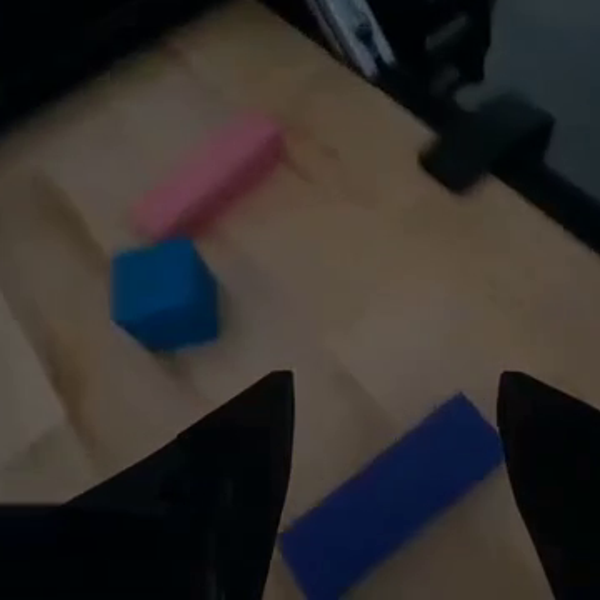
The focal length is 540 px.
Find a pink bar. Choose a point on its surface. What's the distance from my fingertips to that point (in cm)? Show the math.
Where the fingertips would meet: at (403, 399), depth ≈ 11.0 cm
Pink bar: at (212, 175), depth ≈ 23.6 cm
Forward = object depth - fingertip depth = 23.6 - 11.0 = 12.6 cm
Right of the fingertips ≈ -7.2 cm
Down from the fingertips ≈ -7.6 cm
Straight-line distance = √(forward² + right² + down²) = √(12.6² + (-7.2)² + (-7.6)²) = 16.4 cm
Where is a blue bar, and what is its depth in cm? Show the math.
Position in the image: (394, 497)
Edge pixels: (363, 468), (417, 534)
Size in pixels = √((417 - 363)² + (534 - 468)²) = 85 px
Real size ≈ 2.5 cm
Depth = focal length · real size / size in pixels = 540 · 2.5 / 85 = 15.9 cm
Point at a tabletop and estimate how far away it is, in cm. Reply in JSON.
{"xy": [15, 349], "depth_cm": 22.5}
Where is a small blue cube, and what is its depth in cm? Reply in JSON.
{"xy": [164, 292], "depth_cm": 19.3}
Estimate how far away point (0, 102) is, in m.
0.277
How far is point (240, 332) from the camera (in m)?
0.215
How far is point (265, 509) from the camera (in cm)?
8.3
